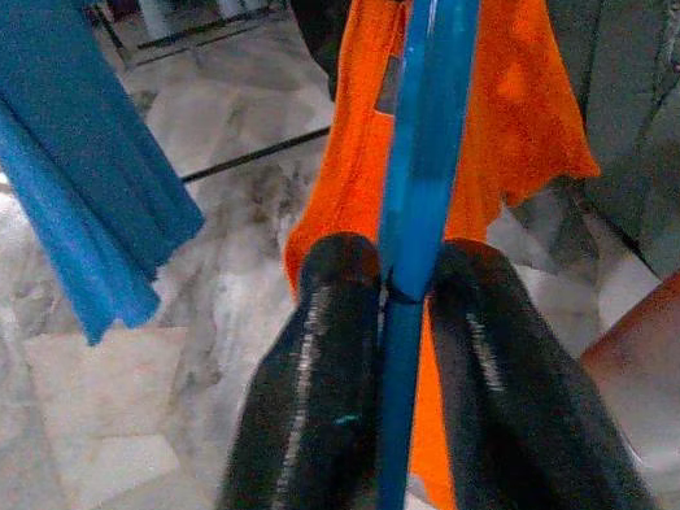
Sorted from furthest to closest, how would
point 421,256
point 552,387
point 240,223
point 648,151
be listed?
point 240,223, point 648,151, point 421,256, point 552,387

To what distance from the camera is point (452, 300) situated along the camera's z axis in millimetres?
83

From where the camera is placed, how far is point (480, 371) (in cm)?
6.7

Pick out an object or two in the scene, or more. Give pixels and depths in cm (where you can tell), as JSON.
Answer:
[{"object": "blue bar", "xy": [413, 186], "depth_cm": 8.0}, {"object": "orange cloth", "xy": [504, 122]}]

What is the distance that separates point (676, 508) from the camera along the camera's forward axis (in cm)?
70.3

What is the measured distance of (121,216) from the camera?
0.804 meters

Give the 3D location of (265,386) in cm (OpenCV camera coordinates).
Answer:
(-0.9, 1.6, 6.6)

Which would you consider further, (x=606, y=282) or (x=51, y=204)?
(x=606, y=282)

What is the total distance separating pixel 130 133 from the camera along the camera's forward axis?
0.810m

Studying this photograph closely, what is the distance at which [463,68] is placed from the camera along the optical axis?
0.077 meters

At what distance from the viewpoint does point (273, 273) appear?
42.16 inches

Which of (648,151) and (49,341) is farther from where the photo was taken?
(49,341)

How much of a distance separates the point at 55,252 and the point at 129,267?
11.1 centimetres

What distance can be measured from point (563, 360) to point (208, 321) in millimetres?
1002

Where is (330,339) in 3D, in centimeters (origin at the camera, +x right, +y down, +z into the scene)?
(-0.1, 1.1, 6.9)

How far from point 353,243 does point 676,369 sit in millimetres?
203

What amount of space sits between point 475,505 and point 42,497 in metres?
0.996

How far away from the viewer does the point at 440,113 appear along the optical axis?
77mm
